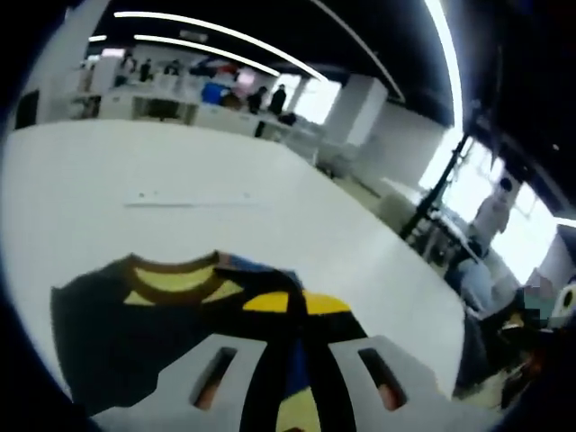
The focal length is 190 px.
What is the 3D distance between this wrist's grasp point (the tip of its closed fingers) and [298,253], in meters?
0.21

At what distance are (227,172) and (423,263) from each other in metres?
0.67

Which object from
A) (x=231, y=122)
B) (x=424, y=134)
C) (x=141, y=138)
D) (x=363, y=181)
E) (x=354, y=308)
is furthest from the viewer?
(x=363, y=181)

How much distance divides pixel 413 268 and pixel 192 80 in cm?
243.3

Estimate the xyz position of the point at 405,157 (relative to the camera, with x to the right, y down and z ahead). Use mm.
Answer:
(2777, -1336, 4149)

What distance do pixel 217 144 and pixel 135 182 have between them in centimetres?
41.5

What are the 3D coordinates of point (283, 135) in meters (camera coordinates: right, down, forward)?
(-0.142, -0.898, 2.192)

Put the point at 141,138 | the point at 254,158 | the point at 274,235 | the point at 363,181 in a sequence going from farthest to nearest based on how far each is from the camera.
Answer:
the point at 363,181
the point at 254,158
the point at 141,138
the point at 274,235

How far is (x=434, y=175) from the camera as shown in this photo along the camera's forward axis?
366.0cm

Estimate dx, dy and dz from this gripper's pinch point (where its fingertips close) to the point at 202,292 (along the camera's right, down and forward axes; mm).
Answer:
(-101, 42, 58)

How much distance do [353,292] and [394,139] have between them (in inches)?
201.05

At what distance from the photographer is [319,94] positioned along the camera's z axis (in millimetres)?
5712

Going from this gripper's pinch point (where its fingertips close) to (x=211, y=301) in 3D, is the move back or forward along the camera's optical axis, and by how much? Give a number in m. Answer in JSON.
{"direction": "forward", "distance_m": 0.056}

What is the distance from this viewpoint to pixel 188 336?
0.406 feet

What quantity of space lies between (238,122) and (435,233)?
2530 mm

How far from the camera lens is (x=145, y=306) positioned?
130mm

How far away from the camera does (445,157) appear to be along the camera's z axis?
3.41m

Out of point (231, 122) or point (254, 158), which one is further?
point (231, 122)

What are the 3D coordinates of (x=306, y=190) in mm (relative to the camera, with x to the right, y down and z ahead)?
(34, -62, 604)

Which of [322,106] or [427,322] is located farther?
[322,106]

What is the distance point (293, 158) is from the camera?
886mm

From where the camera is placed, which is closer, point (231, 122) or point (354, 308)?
point (354, 308)

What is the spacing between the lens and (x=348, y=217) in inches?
22.24

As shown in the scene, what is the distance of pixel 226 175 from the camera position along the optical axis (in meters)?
0.46

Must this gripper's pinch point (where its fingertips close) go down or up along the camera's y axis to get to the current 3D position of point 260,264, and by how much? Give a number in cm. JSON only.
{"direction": "down", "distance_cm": 2.8}

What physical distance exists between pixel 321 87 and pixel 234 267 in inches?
273.90

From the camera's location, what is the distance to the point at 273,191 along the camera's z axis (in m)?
0.50
